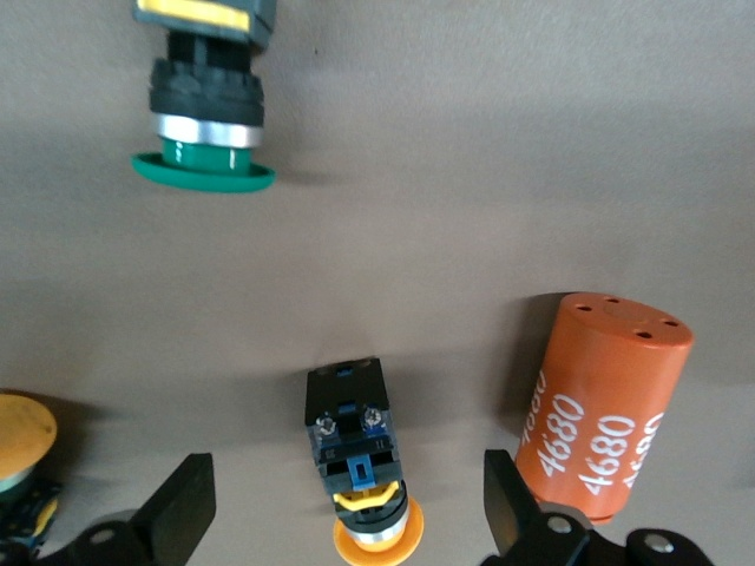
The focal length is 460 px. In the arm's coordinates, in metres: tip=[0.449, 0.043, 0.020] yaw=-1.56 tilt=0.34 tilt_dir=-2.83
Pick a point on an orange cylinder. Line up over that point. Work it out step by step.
Orange cylinder: pixel (617, 353)
Where the gripper would land: (352, 460)
Offset right in the picture ≈ 0.089 m
Offset up in the picture ≈ 0.041 m
Picture right, in the arm's axes = (cos(yaw), sin(yaw)) = (cos(-1.56), sin(-1.56)) = (0.011, -1.000)
Picture up, in the arm's axes = (-sin(yaw), cos(yaw)) = (1.000, 0.011)
Move = offset right × picture right + offset up × picture up = 0.089 × (0.011, -1.000) + 0.041 × (1.000, 0.011) = (0.042, -0.089) m
New position = tip + move = (0.449, 0.043) + (0.042, -0.089) = (0.491, -0.046) m
Distance to move = √(0.042² + (-0.089)²) = 0.098 m
Lined up to begin with (within 0.02 m)? 0.098 ≥ 0.02, so no
